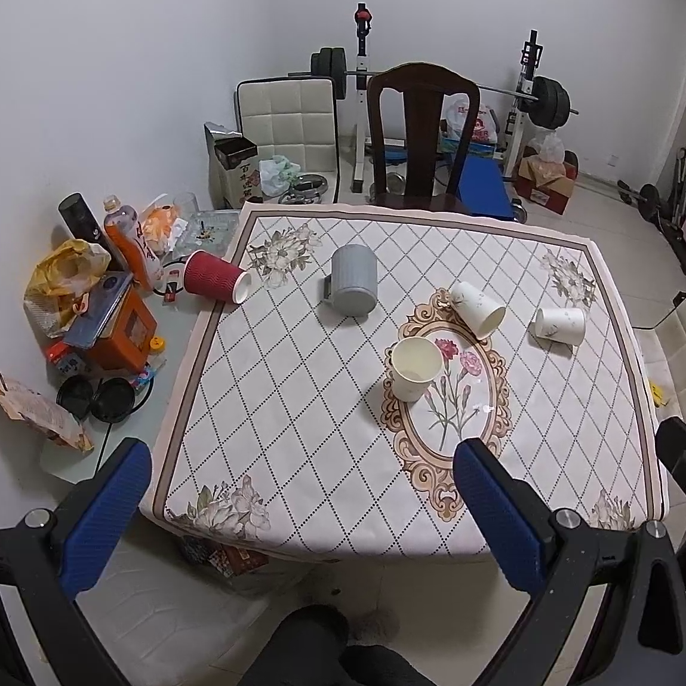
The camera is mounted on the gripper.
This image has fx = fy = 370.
1. If the gripper drifted off the grey mug and ended up over the red paper cup near (209,276), which way did it drift, right or left?
Left.
2. Tapping the red paper cup near (209,276) on its left side as the camera sees it: will that move the red paper cup near (209,276) away from the grey mug?
No.
